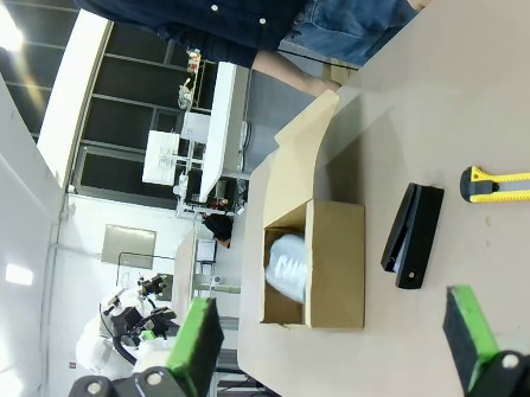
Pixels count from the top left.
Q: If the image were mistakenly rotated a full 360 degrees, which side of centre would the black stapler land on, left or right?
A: right
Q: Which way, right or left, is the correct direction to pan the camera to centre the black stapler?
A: right
